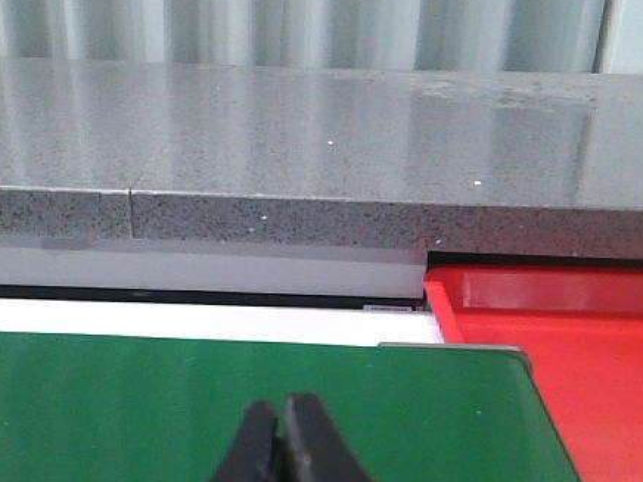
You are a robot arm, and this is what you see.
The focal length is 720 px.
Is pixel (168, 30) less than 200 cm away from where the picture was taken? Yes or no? Yes
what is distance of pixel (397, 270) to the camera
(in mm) 563 mm
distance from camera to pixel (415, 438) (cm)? 31.5 cm
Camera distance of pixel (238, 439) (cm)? 9.6 cm
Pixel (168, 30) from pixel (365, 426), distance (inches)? 30.2 in
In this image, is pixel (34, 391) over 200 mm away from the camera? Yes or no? Yes
